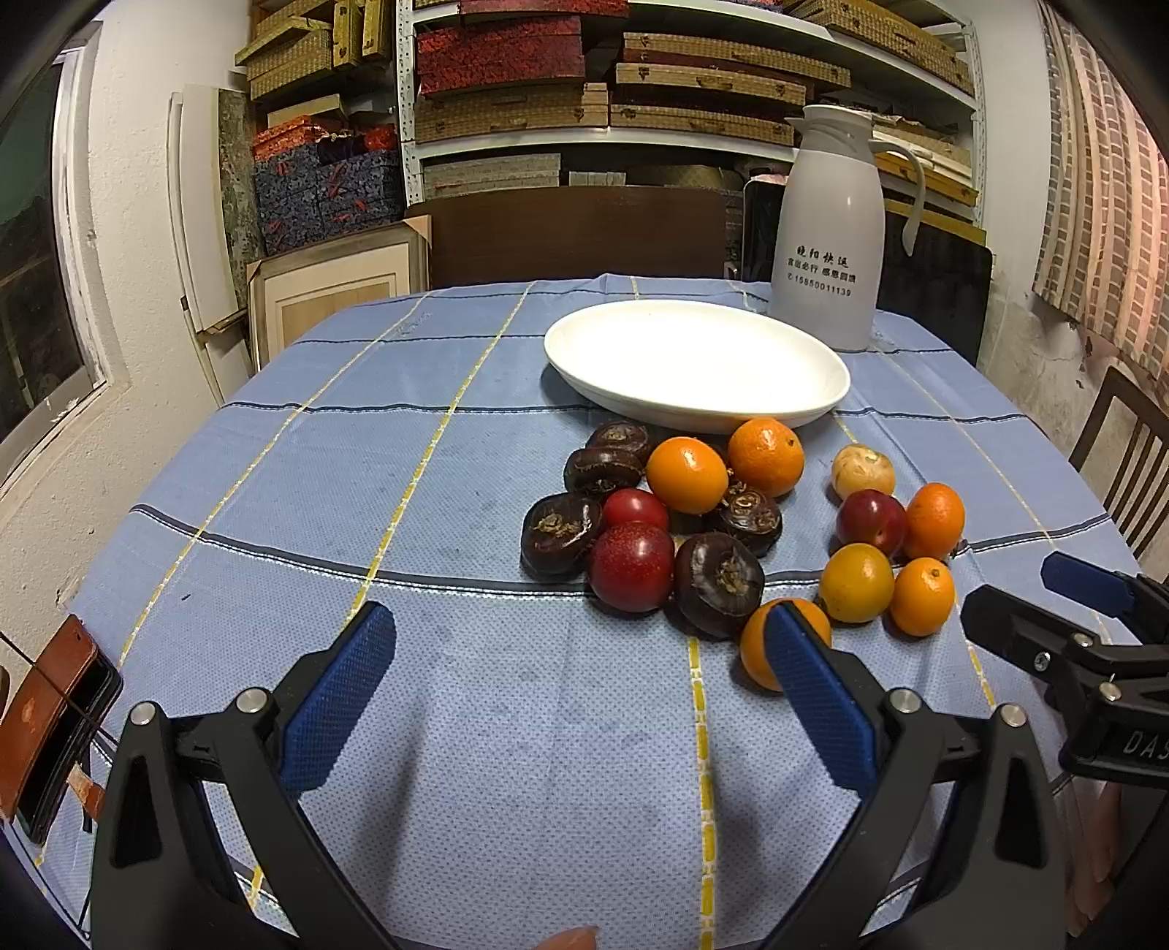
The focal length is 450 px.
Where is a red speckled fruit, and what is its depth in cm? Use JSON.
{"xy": [630, 562], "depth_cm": 17.7}
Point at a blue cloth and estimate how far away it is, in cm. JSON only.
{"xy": [509, 793], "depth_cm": 12.9}
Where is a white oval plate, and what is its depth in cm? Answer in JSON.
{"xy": [679, 364], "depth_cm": 38.6}
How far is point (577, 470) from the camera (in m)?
0.23
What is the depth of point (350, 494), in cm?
26.3
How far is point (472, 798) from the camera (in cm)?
12.6
